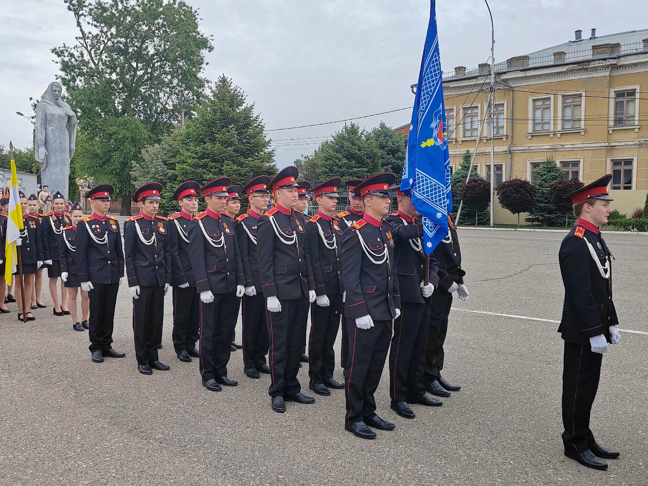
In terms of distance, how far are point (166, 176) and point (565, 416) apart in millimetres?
29217

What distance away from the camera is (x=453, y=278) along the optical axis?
554 centimetres

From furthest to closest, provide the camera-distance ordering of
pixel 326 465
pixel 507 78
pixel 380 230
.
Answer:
1. pixel 507 78
2. pixel 380 230
3. pixel 326 465

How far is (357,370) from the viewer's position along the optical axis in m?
4.42

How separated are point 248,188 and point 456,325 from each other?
3775 mm

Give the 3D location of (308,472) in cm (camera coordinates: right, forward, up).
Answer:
(-11, 368, -160)

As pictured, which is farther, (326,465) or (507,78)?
(507,78)

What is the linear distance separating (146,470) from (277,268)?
2.17 m

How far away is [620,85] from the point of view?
32750 millimetres

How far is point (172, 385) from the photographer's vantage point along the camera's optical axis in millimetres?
5594

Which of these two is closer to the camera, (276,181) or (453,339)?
(276,181)

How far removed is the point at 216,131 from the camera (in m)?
26.0

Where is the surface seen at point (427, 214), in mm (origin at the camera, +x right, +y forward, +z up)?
(909, 4680, 249)

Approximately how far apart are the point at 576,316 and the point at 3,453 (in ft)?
14.4

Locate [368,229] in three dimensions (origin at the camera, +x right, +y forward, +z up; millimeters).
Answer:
(380, 4516, 113)

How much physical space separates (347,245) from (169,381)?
8.72 ft

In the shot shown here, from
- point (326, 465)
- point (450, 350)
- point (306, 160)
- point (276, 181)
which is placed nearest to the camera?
point (326, 465)

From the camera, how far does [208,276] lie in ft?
18.9

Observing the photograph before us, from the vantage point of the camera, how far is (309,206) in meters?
30.2

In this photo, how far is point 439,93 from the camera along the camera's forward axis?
16.3 ft

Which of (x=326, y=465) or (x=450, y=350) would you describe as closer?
(x=326, y=465)

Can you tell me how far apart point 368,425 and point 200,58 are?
4305 centimetres

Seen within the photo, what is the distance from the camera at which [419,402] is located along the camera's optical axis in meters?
5.05
